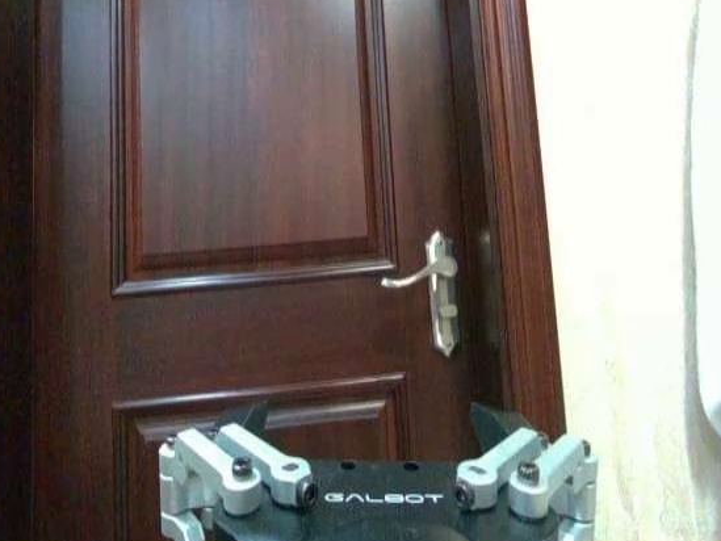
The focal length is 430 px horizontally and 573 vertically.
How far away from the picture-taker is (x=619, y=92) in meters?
0.635

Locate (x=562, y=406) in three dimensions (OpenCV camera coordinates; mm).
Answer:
(264, 134, 565)

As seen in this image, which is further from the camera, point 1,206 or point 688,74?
point 688,74

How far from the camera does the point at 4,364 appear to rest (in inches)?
22.09

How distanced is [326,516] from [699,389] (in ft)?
2.243

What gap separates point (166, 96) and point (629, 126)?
71.2 centimetres

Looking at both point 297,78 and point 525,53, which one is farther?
point 297,78

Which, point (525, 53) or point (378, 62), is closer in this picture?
point (525, 53)

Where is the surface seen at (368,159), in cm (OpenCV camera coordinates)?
(1.1, -13.6, 69.8)

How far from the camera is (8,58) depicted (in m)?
0.606

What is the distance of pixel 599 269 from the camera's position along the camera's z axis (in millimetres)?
607

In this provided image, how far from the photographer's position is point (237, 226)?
669 mm

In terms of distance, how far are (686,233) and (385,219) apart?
43.4 centimetres

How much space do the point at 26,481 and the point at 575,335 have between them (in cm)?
78.5

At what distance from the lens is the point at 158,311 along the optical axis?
0.643 meters

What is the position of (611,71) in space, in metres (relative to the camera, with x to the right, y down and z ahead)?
(0.368, -0.220, 0.637)

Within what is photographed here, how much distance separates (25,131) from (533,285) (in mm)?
764

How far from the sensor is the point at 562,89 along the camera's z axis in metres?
0.626

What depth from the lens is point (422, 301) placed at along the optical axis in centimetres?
67.9

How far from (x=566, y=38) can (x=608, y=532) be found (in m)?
0.522

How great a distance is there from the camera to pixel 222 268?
2.163 feet
